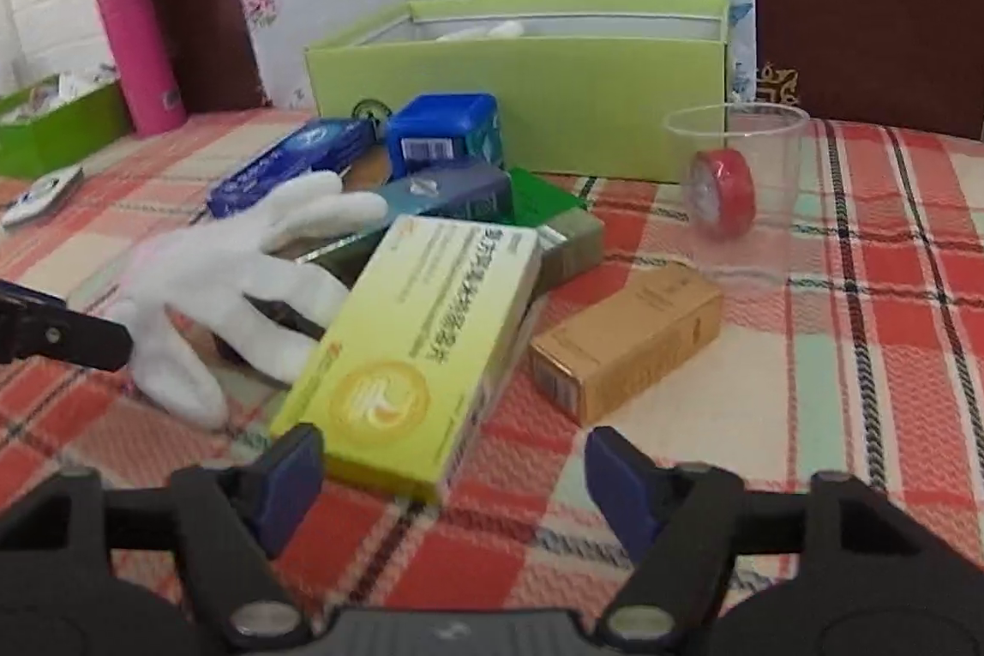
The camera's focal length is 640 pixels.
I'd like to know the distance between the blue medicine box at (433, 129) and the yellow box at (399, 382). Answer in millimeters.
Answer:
Around 176 millimeters.
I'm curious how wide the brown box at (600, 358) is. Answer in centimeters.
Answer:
Around 3.7 centimeters.
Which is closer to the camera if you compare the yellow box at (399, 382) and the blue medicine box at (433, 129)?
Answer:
The yellow box.
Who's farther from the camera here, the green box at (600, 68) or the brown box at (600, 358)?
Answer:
The green box.
